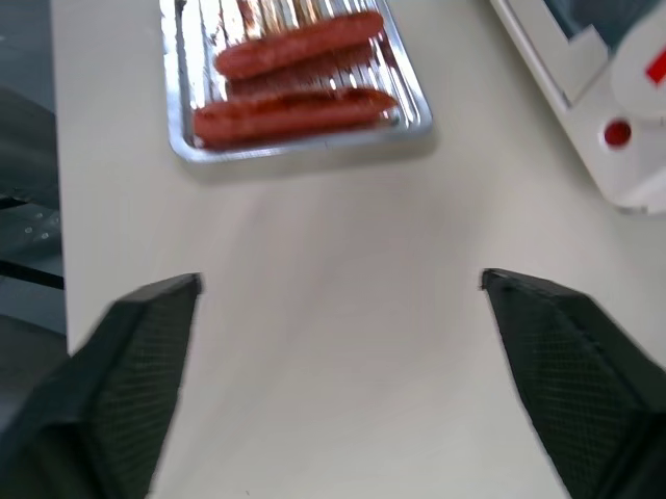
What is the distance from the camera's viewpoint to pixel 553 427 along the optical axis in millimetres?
73

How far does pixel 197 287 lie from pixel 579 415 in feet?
0.270

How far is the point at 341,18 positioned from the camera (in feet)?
0.781

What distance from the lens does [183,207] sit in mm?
212

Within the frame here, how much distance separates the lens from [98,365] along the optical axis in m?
0.060

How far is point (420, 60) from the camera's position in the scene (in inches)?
10.47

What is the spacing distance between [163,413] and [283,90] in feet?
0.669

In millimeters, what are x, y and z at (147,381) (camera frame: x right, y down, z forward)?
(-30, 22, 68)

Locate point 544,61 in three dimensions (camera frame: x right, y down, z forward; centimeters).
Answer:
(11.7, -10.1, 21.8)

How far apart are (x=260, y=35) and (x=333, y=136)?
8.4cm

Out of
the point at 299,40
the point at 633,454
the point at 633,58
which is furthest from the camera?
the point at 299,40

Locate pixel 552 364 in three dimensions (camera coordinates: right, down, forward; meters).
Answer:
(0.040, 0.020, 0.073)

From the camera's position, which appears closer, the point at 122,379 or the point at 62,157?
the point at 122,379

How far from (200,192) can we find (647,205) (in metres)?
0.214

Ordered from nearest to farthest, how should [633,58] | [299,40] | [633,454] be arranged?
1. [633,454]
2. [633,58]
3. [299,40]

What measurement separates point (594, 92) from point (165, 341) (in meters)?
0.218

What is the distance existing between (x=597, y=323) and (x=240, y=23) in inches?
10.28

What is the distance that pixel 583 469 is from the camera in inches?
2.57

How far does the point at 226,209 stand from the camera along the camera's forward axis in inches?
8.41

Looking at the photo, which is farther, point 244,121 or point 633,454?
point 244,121

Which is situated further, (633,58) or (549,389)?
(633,58)

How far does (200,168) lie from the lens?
0.222 meters

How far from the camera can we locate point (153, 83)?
242 mm
